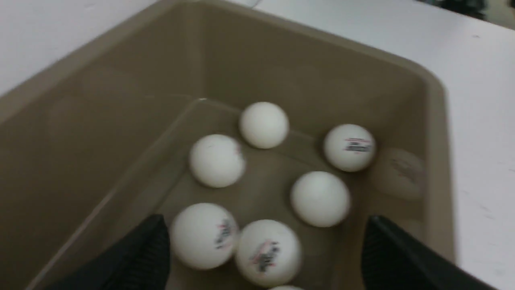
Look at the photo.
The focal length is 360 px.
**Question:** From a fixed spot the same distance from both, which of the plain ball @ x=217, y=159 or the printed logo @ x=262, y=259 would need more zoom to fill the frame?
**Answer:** The printed logo.

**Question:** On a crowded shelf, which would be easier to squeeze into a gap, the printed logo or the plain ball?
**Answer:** The printed logo.

